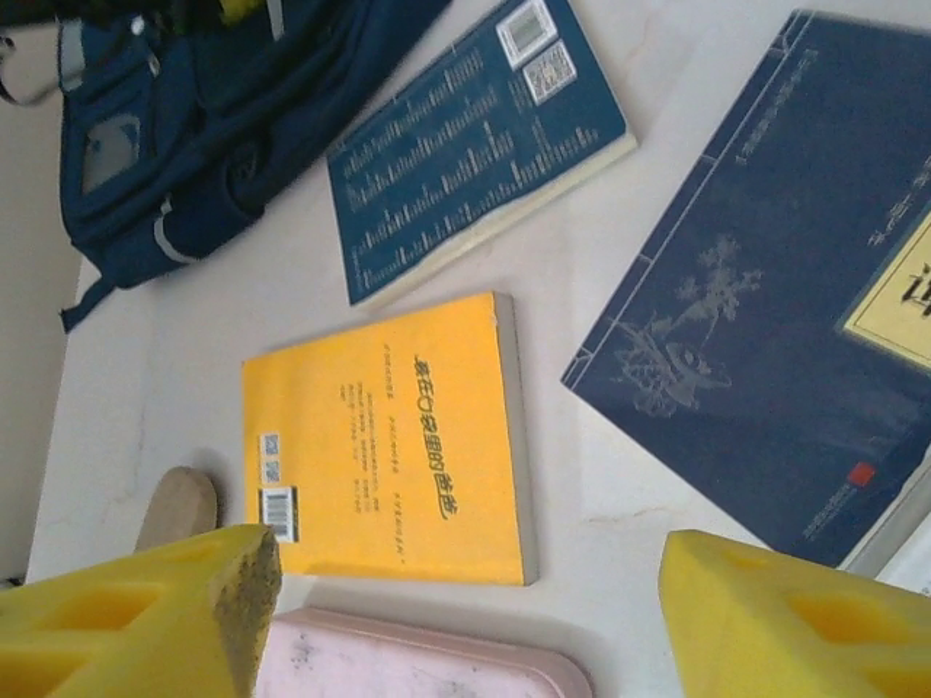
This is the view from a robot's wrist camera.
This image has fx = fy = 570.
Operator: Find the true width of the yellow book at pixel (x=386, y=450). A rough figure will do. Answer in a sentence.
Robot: I'd put it at 14 cm.
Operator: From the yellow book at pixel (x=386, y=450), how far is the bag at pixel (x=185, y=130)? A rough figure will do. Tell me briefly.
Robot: Looks like 28 cm.
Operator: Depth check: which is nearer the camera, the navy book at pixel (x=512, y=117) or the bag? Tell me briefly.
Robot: Should be the navy book.
